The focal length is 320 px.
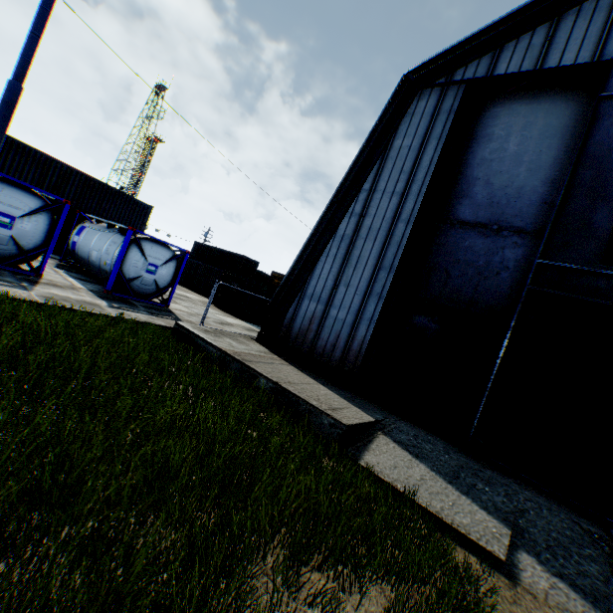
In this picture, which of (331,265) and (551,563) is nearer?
(551,563)

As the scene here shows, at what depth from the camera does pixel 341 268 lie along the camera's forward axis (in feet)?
37.4

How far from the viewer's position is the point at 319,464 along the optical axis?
5.15m

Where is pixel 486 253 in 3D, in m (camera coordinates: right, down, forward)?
(5.26, -1.56, 9.27)

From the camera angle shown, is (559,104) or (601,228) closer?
(601,228)

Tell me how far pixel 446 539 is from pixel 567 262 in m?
6.80

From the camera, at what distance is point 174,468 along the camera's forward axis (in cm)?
373

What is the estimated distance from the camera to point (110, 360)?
219 inches

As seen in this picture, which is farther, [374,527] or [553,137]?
[553,137]

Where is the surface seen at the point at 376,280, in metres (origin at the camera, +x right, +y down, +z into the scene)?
(2.33, -0.88, 10.53)

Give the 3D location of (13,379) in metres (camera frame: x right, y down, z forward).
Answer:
(-3.98, 0.99, 4.36)

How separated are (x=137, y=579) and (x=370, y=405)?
7439 mm

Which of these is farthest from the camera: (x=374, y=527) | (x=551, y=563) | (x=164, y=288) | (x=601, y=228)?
(x=164, y=288)

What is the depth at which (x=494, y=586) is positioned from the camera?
3915 millimetres

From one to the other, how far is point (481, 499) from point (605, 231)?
6649 millimetres

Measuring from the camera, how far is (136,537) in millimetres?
2757

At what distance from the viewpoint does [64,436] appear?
334 cm

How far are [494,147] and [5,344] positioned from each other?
42.4 feet

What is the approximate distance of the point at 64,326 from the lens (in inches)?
259

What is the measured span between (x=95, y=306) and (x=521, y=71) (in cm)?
1510

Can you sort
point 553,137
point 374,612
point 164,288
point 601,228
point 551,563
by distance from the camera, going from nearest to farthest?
1. point 374,612
2. point 551,563
3. point 601,228
4. point 553,137
5. point 164,288

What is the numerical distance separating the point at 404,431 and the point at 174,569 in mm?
6367

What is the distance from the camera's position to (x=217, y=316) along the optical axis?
64.0 feet
